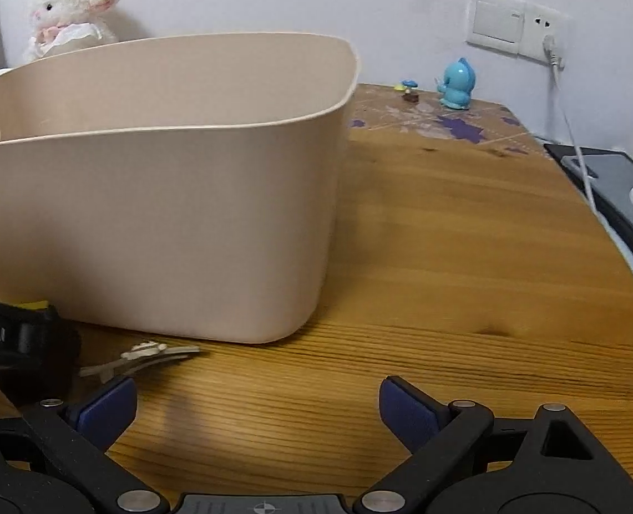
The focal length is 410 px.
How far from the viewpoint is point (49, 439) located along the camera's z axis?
64 mm

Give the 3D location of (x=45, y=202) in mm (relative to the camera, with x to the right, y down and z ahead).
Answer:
(-105, -23, 136)

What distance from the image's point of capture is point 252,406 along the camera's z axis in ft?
0.585

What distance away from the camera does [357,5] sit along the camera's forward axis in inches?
20.45

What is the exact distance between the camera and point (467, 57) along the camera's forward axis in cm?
55.3

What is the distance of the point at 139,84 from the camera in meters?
0.302

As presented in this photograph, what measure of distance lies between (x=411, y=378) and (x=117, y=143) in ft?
0.544

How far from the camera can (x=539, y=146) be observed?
463mm

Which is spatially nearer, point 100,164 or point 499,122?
point 100,164

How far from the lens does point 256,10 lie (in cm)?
53.1

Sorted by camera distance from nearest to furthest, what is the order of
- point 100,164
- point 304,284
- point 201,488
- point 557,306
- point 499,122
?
point 100,164 → point 201,488 → point 304,284 → point 557,306 → point 499,122

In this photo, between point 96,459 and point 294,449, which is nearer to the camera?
point 96,459

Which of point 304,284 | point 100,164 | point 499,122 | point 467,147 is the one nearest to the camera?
point 100,164

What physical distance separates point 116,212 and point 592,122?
75.4cm

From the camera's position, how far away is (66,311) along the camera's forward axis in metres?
0.188

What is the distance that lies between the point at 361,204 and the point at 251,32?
0.514 ft

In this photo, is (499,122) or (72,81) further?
(499,122)

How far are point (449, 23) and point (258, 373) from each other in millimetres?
572

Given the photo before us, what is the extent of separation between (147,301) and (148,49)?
22.7 cm

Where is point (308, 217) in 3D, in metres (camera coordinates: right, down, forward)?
(-0.003, -0.015, 0.153)

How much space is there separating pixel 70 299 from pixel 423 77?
57.8 cm

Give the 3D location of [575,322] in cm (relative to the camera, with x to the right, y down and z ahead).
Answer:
(17.1, 3.9, 23.0)

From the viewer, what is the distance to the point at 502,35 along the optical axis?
20.45 inches
